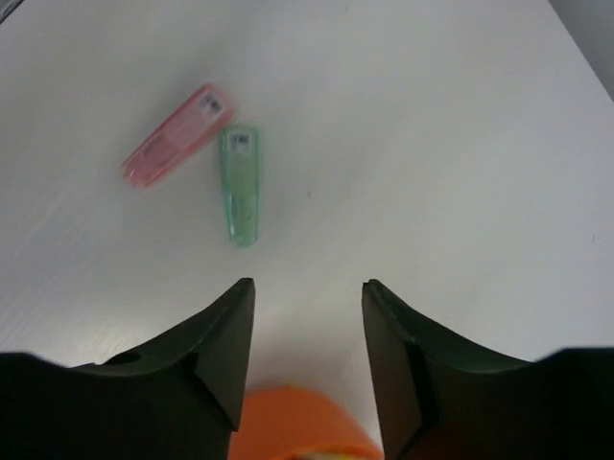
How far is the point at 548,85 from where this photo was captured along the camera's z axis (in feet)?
1.228

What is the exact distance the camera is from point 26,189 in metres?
0.223

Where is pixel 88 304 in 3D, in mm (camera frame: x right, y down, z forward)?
(-145, 45, 241)

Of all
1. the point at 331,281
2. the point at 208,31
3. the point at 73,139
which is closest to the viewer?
the point at 73,139

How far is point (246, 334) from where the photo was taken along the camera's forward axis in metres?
0.131

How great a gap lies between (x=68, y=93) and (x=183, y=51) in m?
0.075

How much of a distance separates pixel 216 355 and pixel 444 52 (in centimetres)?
32.9

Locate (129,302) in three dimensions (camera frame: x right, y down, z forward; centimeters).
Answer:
(-12.3, 4.5, 25.0)

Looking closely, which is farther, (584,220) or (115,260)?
(584,220)

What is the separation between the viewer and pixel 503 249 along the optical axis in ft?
1.215

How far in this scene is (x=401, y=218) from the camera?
0.323m

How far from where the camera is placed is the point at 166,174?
25.1 cm

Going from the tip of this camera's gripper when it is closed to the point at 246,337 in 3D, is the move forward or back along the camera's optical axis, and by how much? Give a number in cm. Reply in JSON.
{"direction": "back", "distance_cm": 2.0}

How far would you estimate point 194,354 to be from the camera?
0.078 meters

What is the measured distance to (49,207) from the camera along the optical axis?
228mm

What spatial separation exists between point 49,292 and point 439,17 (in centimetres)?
36.1

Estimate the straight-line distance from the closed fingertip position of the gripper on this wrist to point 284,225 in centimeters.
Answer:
14.1

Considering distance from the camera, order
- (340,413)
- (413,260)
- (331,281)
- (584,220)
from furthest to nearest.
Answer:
(584,220) → (413,260) → (331,281) → (340,413)

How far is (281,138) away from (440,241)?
0.561 feet

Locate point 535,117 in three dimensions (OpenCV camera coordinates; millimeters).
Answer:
(220, -117, 371)

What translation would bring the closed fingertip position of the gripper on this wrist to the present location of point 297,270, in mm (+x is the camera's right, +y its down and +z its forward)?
(-10, 6, 144)

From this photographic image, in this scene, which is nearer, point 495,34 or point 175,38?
point 175,38

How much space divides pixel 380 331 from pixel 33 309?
0.743 feet

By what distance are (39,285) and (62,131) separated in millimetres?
95

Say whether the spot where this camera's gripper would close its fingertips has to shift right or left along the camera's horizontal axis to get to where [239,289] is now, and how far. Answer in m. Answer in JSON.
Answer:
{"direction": "left", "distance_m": 0.023}

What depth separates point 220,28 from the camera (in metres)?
0.254

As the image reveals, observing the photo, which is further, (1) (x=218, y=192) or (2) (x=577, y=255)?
(2) (x=577, y=255)
